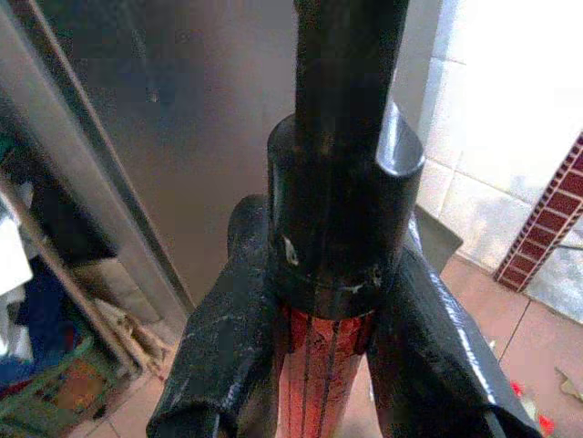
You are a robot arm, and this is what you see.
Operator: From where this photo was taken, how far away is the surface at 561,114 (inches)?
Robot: Around 25.5 in.
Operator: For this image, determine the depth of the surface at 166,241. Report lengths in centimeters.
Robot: Around 39.8 cm.
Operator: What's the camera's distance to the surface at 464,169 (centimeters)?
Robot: Around 84.8 cm.
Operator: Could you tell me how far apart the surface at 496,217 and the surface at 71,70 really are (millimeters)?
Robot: Around 871 mm.
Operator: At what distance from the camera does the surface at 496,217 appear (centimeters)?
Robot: Around 85.8 cm.
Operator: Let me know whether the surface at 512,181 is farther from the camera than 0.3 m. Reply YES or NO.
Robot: YES.
